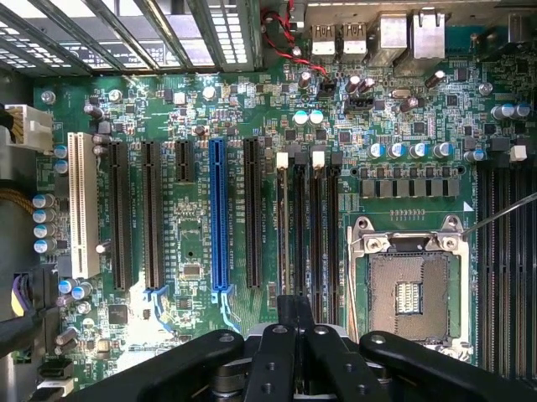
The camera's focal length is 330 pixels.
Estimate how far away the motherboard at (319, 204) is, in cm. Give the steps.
Real size ~ 27.0 cm
Opposite edges: (39, 223), (476, 194)
Size in pixels = sqrt((476 - 39)**2 + (223 - 194)**2) = 438 px
Distance = focal length * real size / size in pixels = 330 * 27.0 / 438 = 20.3 cm
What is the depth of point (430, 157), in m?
0.203
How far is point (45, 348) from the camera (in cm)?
19.4
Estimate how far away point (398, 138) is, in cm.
20.3
